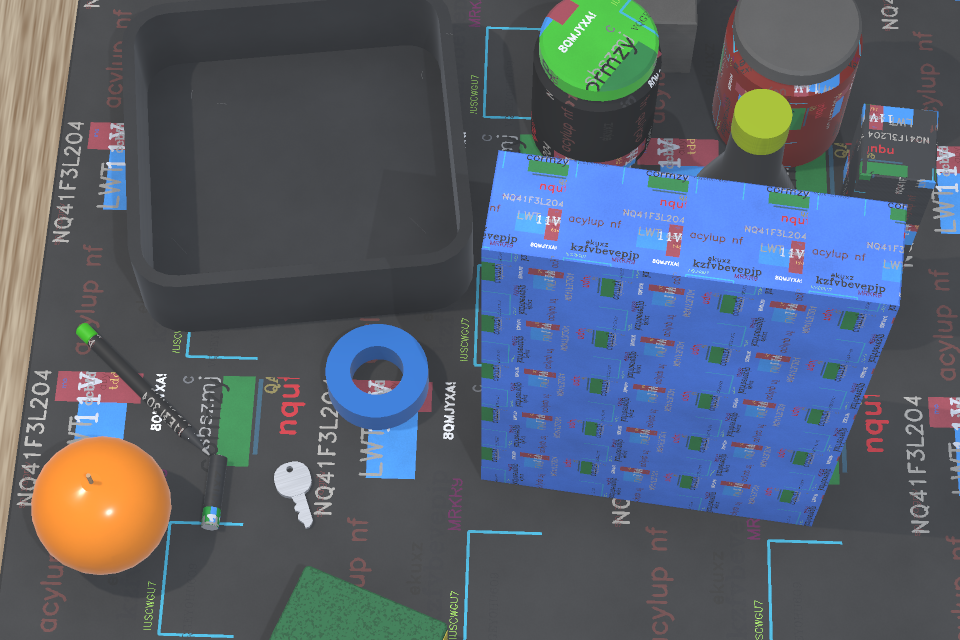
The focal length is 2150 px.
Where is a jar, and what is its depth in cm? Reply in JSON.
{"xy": [595, 81], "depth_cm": 126.7}
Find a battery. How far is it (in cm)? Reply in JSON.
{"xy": [214, 492], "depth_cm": 125.6}
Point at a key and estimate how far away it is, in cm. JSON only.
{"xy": [295, 488], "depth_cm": 126.5}
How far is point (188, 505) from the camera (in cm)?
126.4
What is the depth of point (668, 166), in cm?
136.3
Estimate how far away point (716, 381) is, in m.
1.097
